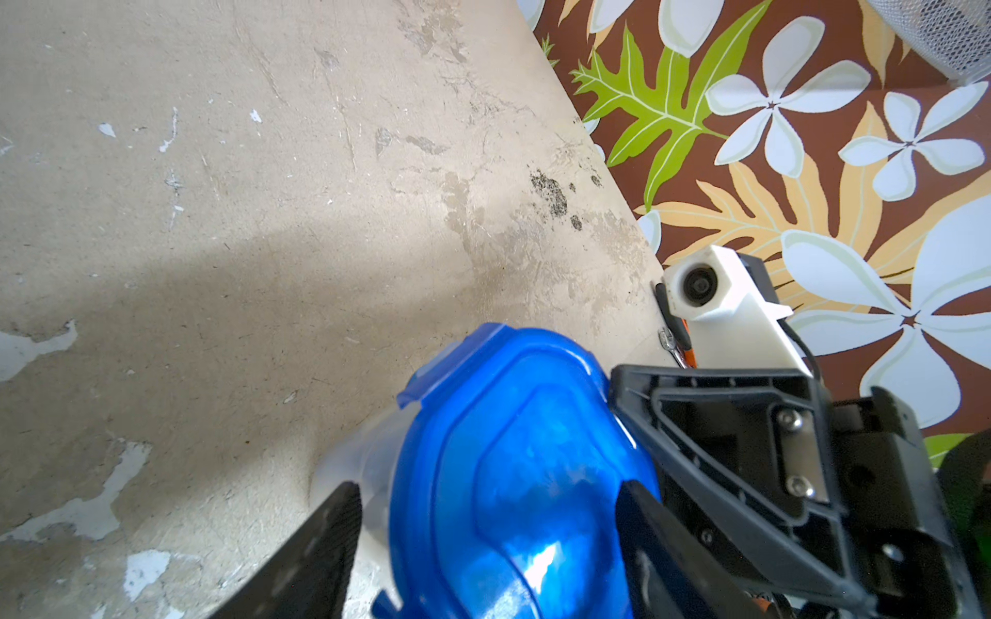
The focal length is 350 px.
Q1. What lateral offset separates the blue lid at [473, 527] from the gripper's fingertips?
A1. 0.005 meters to the left

